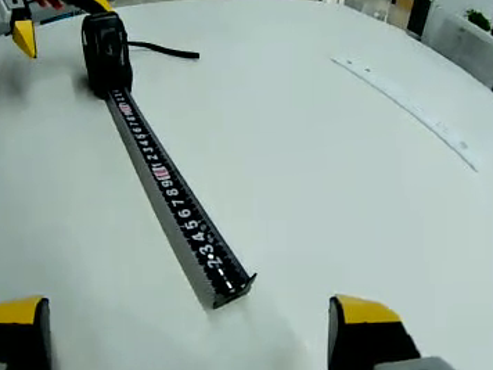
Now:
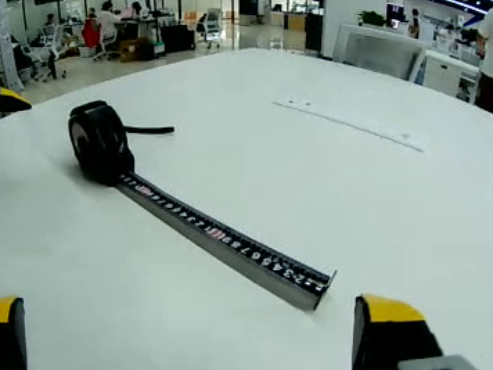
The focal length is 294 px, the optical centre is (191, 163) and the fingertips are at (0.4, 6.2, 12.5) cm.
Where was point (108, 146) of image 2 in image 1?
[101, 55]
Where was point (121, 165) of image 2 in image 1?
[120, 79]
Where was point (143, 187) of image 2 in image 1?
[126, 106]
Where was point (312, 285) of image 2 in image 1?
[224, 278]
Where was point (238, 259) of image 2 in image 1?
[166, 211]
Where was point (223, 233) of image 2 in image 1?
[169, 175]
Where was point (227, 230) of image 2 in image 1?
[174, 173]
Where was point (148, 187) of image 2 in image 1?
[131, 107]
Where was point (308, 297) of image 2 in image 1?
[209, 290]
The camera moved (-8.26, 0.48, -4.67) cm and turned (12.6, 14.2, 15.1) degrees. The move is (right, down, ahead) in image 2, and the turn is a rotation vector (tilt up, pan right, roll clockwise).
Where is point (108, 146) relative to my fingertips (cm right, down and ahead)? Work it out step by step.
Match in image 1: (101, 55)
Lens distortion: significant, but it mostly cancels in the depth
Without the rotation = (101, 55) rotated by (-12.6, -14.2, -15.1) degrees = (1, 153)
Parallax in x = 1 − 108 = -107 px
Pixels from centre = 1 − 191 = -190 px
Depth = (focal length × move right − pixels from centre × move ahead) / parallax = (294 × (-8.26) − (-190) × (-4.67)) / (-107) = (-2428.44 − 887.3) / (-107) = -3315.74 / (-107) = 31.0 cm
Right of the camera ≈ -9.0 cm
Down from the camera ≈ -1.9 cm
Offset = (right, down, depth) − fingertips = (-9.0, -1.9, 31.0) − (0.4, 6.2, 12.5) = (-9.4, -8.1, 18.5) cm
Between the fingers? no
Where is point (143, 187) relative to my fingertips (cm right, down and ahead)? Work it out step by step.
Match in image 1: (126, 106)
Lens distortion: small
Without the rotation = (126, 106) rotated by (-12.6, -14.2, -15.1) degrees = (40, 199)
Parallax in x = 40 − 143 = -103 px
Pixels from centre = 40 − 191 = -151 px
Depth = (focal length × move right − pixels from centre × move ahead) / parallax = (294 × (-8.26) − (-151) × (-4.67)) / (-103) = (-2428.44 − 705.17) / (-103) = -3133.61 / (-103) = 30.4 cm
Right of the camera ≈ -5.1 cm
Down from the camera ≈ 2.6 cm
Offset = (right, down, depth) − fingertips = (-5.1, 2.6, 30.4) − (0.4, 6.2, 12.5) = (-5.5, -3.6, 17.9) cm
Between the fingers? no
